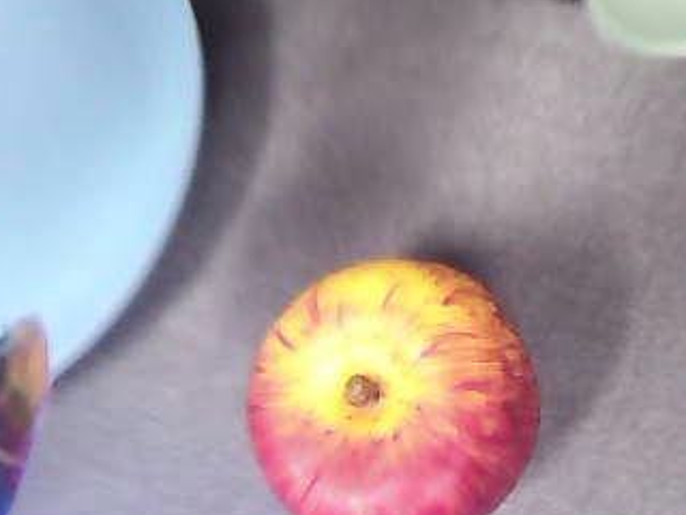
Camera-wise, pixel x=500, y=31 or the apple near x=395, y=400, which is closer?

apple near x=395, y=400

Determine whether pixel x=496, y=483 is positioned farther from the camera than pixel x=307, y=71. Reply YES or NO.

NO.

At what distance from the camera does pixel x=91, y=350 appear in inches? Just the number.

12.3

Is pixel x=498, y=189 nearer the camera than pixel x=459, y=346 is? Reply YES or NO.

NO.

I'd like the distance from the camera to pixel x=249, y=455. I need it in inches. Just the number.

11.6

